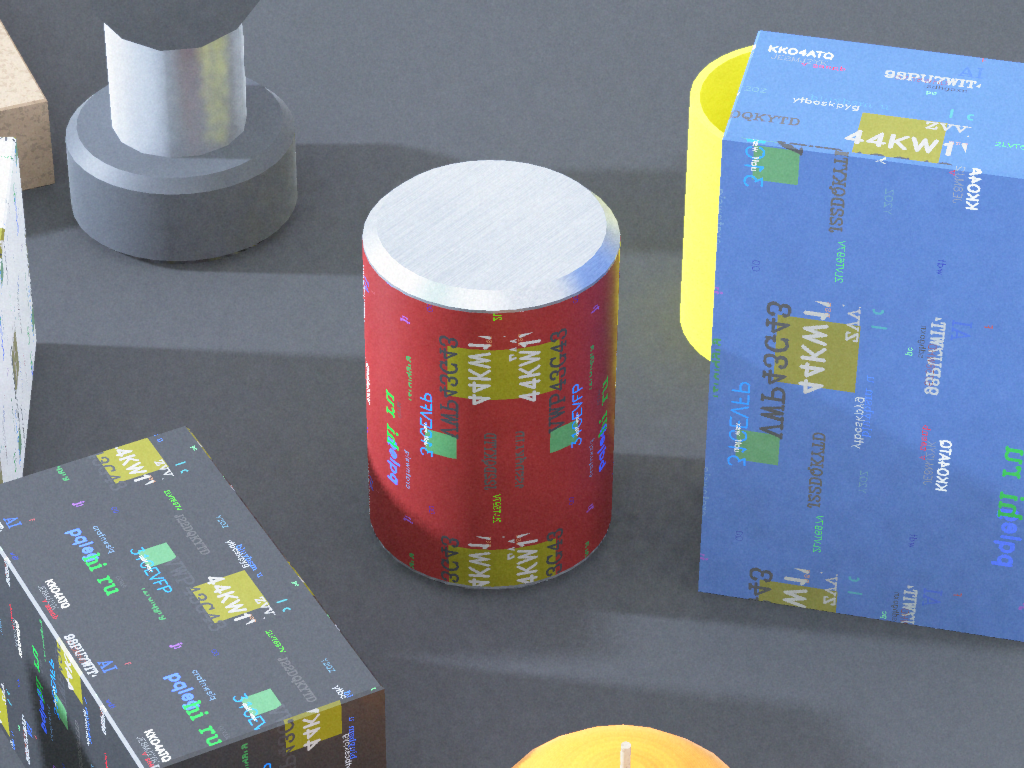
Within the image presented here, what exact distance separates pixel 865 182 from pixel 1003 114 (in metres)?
0.045

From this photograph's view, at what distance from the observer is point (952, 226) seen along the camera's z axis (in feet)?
2.931

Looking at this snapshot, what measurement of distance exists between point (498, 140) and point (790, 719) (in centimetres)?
31.3

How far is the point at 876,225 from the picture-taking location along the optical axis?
89.9 centimetres

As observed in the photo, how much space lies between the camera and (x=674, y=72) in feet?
4.019

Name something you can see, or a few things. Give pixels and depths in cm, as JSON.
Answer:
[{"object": "can", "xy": [490, 372], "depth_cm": 93.7}]

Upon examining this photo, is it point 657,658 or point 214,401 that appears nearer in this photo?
point 657,658

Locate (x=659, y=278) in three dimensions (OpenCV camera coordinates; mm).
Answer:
(50, -36, 1120)

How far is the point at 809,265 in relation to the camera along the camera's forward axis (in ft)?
2.991

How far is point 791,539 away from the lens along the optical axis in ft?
3.184

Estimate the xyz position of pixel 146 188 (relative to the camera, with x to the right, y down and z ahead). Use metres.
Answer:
(-0.121, -0.065, 1.104)

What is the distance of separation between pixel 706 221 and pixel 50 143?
0.801 ft

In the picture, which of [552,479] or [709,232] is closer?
[552,479]

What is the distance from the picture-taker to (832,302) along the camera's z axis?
0.917 meters

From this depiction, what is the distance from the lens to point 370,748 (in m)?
0.850

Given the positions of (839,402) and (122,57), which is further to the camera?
(122,57)

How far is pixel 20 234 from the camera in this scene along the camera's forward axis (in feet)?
3.432

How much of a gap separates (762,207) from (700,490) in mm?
150
